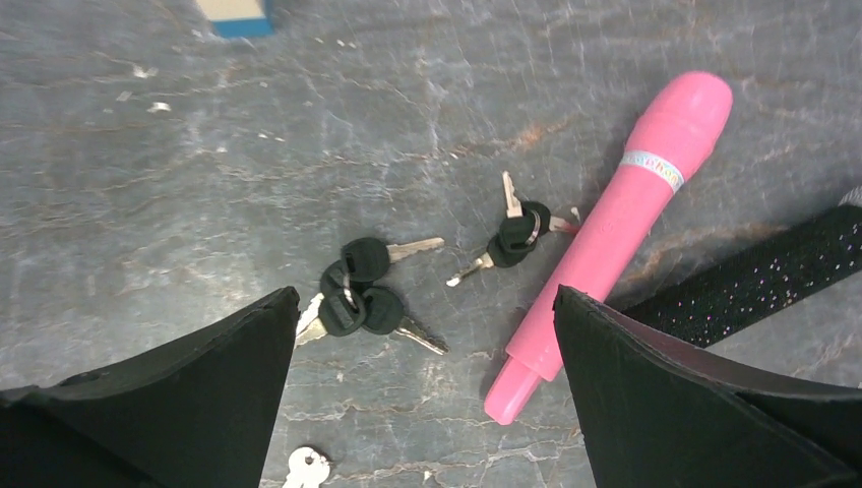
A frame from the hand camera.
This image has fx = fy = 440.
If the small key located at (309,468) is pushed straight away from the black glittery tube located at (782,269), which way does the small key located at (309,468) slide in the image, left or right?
left
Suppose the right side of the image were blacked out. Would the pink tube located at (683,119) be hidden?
yes
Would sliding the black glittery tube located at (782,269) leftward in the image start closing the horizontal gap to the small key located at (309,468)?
yes
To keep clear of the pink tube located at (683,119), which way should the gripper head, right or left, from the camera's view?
left
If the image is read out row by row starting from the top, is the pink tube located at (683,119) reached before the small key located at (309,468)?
yes
